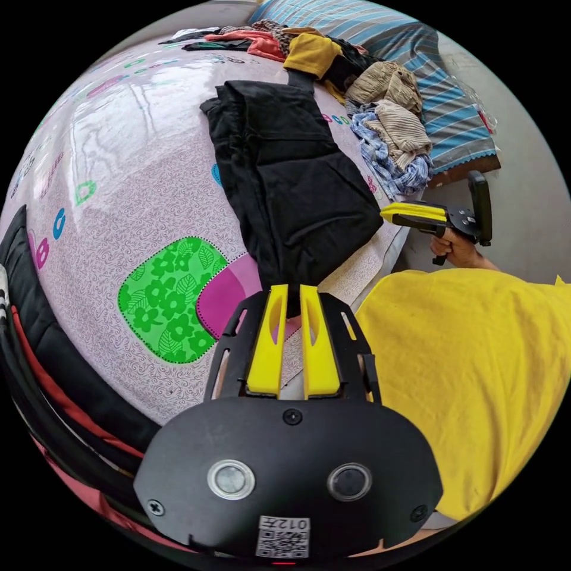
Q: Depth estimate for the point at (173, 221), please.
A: ~0.145m
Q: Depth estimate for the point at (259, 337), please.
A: ~0.082m
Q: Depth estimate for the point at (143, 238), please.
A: ~0.128m
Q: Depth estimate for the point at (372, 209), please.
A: ~0.236m
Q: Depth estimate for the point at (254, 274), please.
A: ~0.183m
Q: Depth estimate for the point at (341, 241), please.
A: ~0.217m
